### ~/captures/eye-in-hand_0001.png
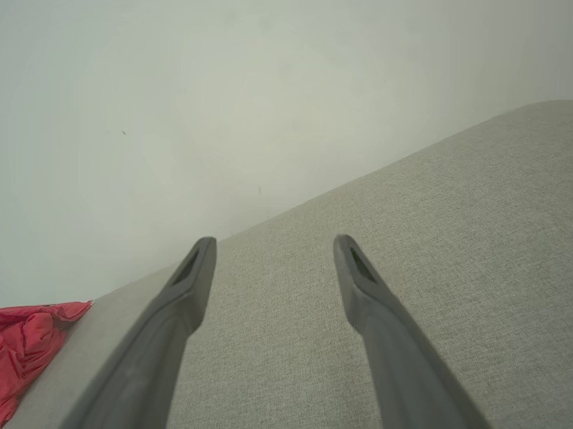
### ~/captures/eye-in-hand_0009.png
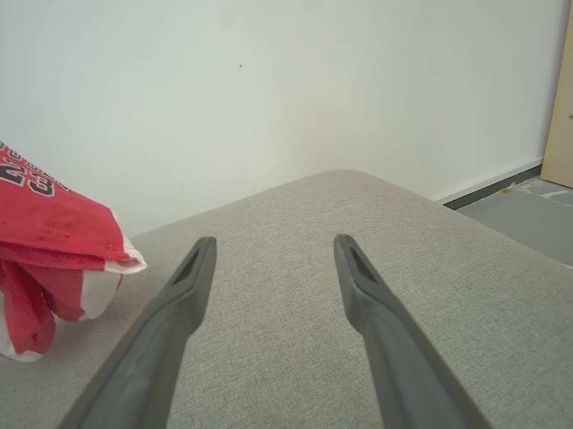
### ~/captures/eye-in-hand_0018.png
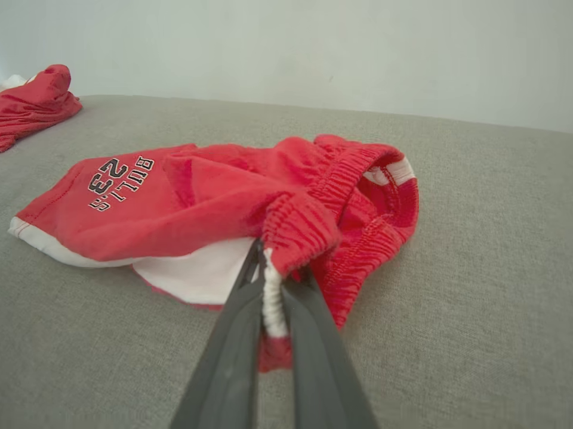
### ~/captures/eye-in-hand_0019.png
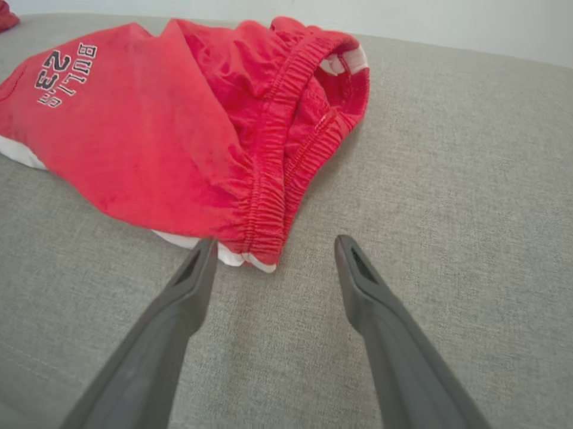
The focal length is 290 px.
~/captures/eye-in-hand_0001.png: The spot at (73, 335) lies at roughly 47.5 centimetres from the camera.
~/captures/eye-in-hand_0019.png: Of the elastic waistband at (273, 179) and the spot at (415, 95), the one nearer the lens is the elastic waistband at (273, 179).
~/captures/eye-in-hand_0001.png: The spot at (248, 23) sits 53.3 centimetres from the camera.
